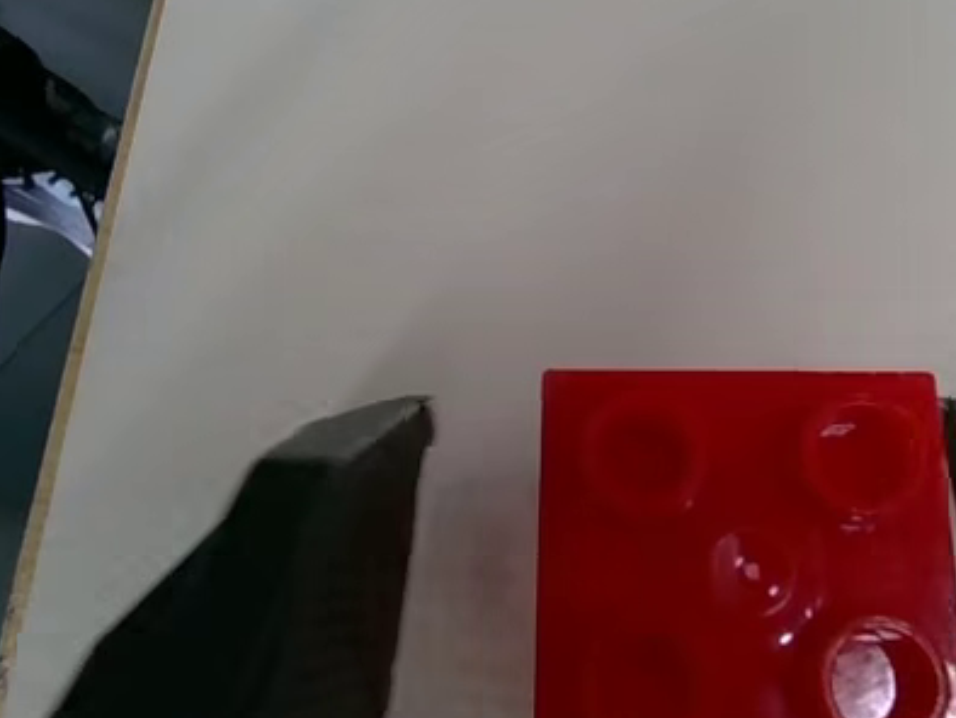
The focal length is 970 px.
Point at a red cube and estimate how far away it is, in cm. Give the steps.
Location: (748, 627)
Edges: (539, 585), (954, 585)
Apparent span = 954 - 539 = 415 px
True span ≈ 3.3 cm
Distance = focal length * true span / apparent span = 970 * 3.3 / 415 = 7.7 cm
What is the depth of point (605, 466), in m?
0.079
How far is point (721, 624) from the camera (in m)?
0.076
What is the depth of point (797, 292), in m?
0.123
